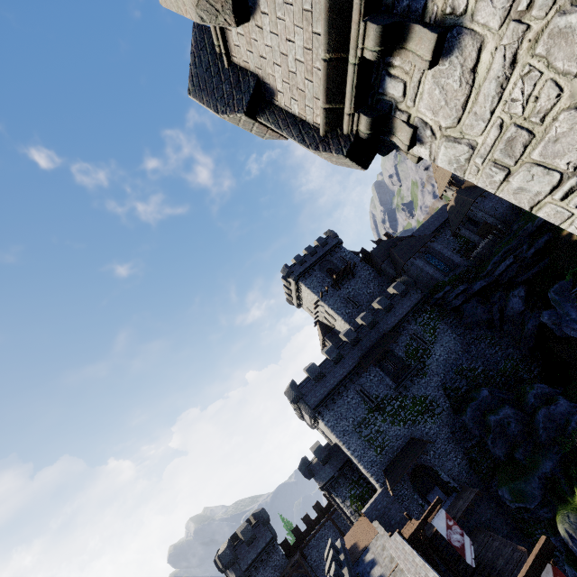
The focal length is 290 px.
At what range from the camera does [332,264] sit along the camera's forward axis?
4647 centimetres

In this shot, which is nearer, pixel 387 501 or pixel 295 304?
pixel 387 501

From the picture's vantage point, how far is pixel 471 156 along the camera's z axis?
3.45m

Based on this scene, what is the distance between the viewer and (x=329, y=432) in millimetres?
30234

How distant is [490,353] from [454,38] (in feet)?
120

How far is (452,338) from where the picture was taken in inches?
1313

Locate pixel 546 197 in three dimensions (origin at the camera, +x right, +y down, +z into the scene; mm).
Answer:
(2828, -992, 3158)

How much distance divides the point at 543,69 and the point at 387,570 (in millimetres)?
24528

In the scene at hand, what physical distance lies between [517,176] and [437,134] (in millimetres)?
1027

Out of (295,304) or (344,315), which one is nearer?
(344,315)

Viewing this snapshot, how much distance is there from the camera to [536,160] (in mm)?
2988

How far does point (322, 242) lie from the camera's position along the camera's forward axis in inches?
1864

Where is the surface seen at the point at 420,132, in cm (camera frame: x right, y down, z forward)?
(171, -202, 373)

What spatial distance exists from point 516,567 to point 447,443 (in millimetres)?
10135

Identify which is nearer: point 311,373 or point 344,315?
point 311,373

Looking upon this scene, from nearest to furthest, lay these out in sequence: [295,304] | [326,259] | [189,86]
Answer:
[189,86] < [326,259] < [295,304]

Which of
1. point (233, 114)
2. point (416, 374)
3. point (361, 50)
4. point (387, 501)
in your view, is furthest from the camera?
point (416, 374)

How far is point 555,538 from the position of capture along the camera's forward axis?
20.6m

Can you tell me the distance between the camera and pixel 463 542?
1703 centimetres

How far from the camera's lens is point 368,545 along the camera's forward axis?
22.7 m

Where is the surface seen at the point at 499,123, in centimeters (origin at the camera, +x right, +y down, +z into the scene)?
(221, -174, 303)

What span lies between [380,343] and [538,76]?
107 feet

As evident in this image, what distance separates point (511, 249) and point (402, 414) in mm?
22149
